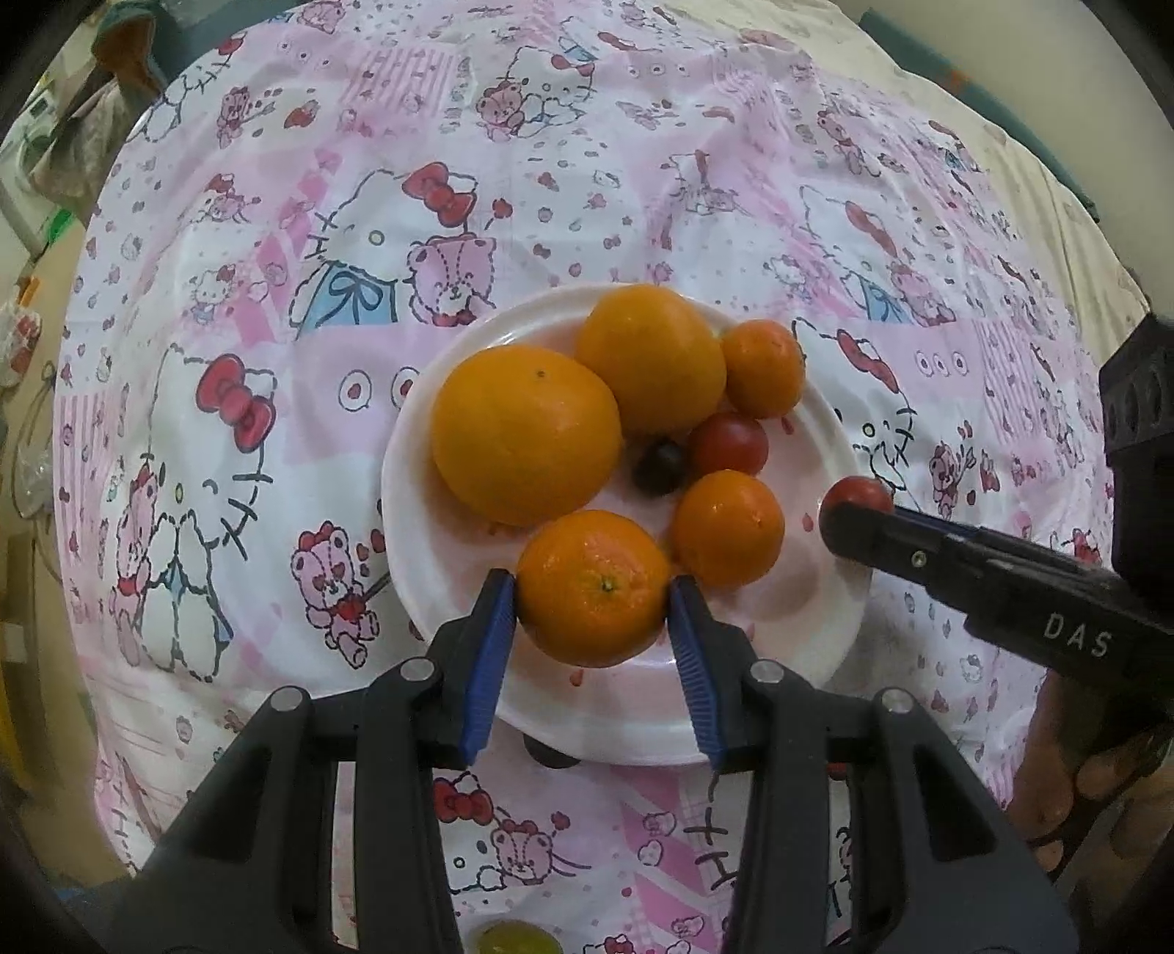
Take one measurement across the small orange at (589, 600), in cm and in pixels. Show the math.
Real size ~ 4.3 cm
Edge pixels: (580, 667), (603, 510)
Size in pixels = sqrt((603 - 580)**2 + (667 - 510)**2) = 159 px
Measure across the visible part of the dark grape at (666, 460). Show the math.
Real size ~ 2.4 cm
Edge pixels: (646, 494), (677, 443)
Size in pixels = sqrt((677 - 646)**2 + (494 - 443)**2) = 60 px
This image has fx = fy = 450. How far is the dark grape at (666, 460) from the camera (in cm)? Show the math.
Distance = focal length * real size / size in pixels = 450 * 2.4 / 60 = 18.0 cm
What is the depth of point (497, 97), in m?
0.260
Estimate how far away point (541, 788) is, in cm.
13.6
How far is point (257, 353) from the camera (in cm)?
15.7
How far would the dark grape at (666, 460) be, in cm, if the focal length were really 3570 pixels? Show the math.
Distance = focal length * real size / size in pixels = 3570 * 2.4 / 60 = 142.8 cm
